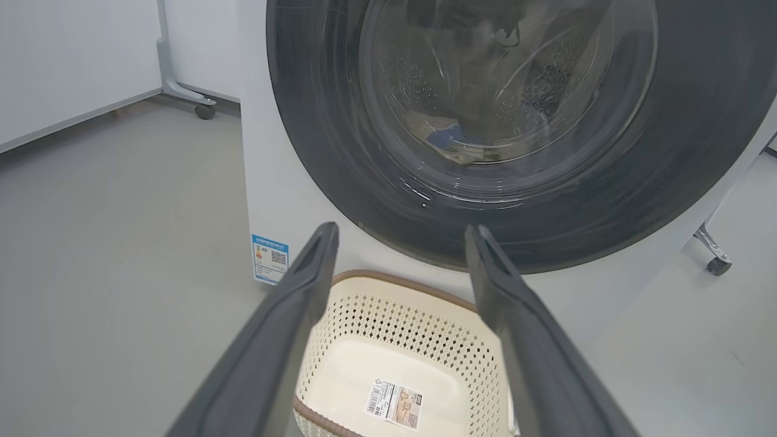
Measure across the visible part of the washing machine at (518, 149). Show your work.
True size ≈ 59.7 cm
Opposite edges: (243, 149), (761, 149)
Size in the image = 761 - 243 = 518 px
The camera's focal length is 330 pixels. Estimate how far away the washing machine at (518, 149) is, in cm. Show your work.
Depth = focal length * true size / size in the image = 330 * 59.7 / 518 = 38.0 cm
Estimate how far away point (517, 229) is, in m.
0.402
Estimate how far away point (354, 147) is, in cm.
40.4
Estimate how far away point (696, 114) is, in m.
0.298
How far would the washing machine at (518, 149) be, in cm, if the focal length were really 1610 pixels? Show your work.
Depth = focal length * true size / size in the image = 1610 * 59.7 / 518 = 185.6 cm
